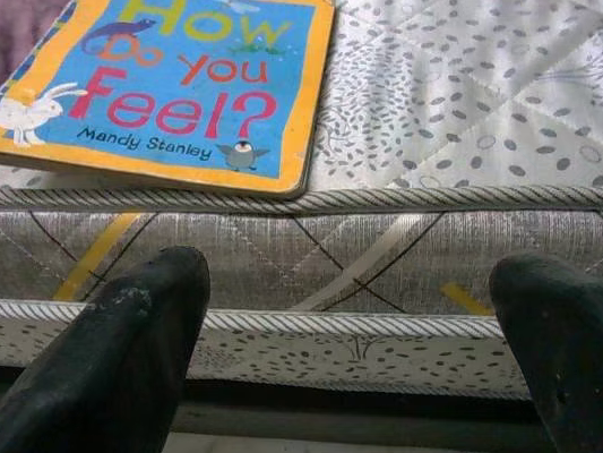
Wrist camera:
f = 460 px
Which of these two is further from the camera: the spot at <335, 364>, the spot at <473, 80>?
spot at <335, 364>

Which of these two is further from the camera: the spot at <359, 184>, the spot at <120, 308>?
spot at <359, 184>

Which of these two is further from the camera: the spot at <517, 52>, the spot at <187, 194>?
spot at <517, 52>

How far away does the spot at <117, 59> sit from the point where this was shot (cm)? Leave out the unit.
27.5

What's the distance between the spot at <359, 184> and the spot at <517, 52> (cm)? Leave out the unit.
13.5

